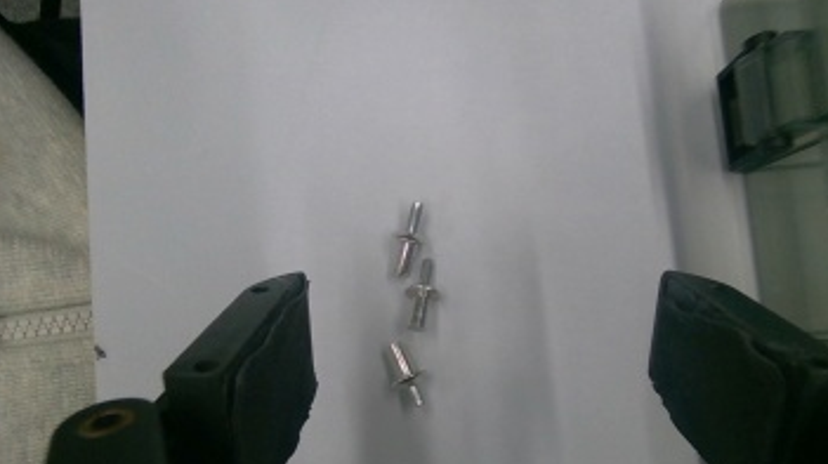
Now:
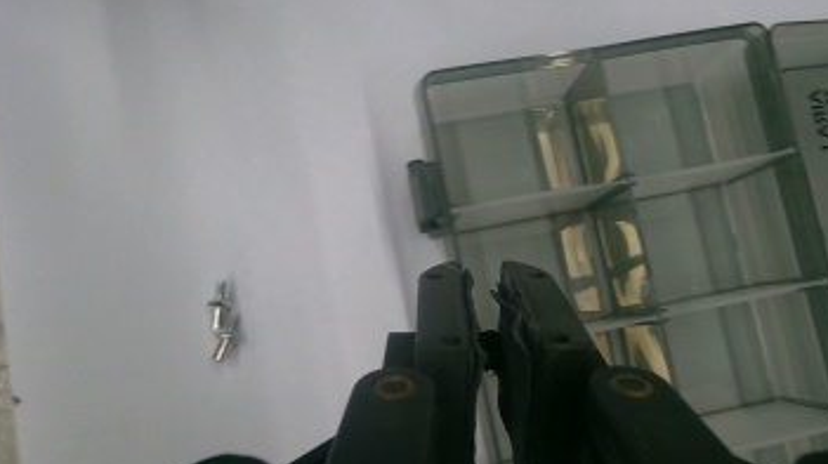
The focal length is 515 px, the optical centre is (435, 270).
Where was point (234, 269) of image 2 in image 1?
[429, 195]
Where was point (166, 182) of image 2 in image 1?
[339, 52]
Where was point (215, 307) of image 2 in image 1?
[404, 240]
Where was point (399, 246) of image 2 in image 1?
[674, 180]
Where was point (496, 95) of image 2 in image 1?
out of view
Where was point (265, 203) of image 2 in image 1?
[482, 97]
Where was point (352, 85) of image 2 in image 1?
out of view
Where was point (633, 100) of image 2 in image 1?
out of view
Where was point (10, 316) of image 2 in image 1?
[98, 228]
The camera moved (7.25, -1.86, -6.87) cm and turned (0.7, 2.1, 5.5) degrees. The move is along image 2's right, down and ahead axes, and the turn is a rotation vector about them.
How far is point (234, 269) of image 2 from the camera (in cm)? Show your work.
Same point in image 1: (429, 195)
Lens distortion: small
With the camera's turn undone = (429, 195) rotated by (-0.7, -2.1, -5.5) degrees = (403, 203)
Disparity in x = 403 - 234 = 169 px
Pixels from centre = 403 - 435 = -32 px
Depth = (focal length × move right - pixels from centre × move ahead) / disparity = (515 × 7.25 - (-32) × (-6.87)) / 169 = (3733.75 - 219.84) / 169 = 3513.91 / 169 = 20.8 cm
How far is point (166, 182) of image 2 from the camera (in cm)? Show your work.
Same point in image 1: (339, 52)
Lens distortion: small
With the camera's turn undone = (339, 52) rotated by (-0.7, -2.1, -5.5) degrees = (300, 69)
Disparity in x = 300 - 166 = 134 px
Pixels from centre = 300 - 435 = -135 px
Depth = (focal length × move right - pixels from centre × move ahead) / disparity = (515 × 7.25 - (-135) × (-6.87)) / 134 = (3733.75 - 927.45) / 134 = 2806.3 / 134 = 20.9 cm
